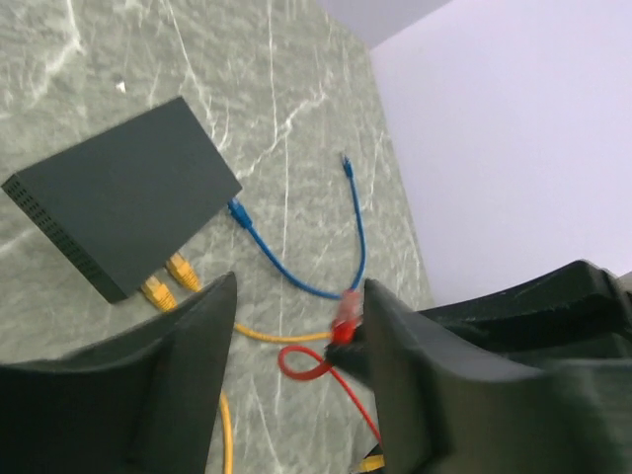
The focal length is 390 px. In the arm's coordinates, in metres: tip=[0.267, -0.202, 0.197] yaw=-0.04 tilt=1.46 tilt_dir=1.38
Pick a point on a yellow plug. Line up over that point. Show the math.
Yellow plug: pixel (179, 267)
Where the gripper would land: (78, 347)
Offset right in the image: about 0.048 m
Offset up in the image: about 0.071 m
Image right, in the arm's axes = (cos(yaw), sin(yaw)) = (cos(-0.04), sin(-0.04)) = (0.999, -0.040)
Image up, in the arm's axes = (-sin(yaw), cos(yaw)) = (0.040, 0.999)
Move = offset right * image right + offset up * image up = 0.048 * (0.999, -0.040) + 0.071 * (0.040, 0.999) = (0.051, 0.069) m
Goal = tip + move = (0.267, -0.202) + (0.051, 0.069) = (0.318, -0.133) m
Distance to move = sqrt(0.051^2 + 0.069^2) = 0.086 m
Lined up before moving (within 0.02 m)? 0.086 >= 0.02, so no
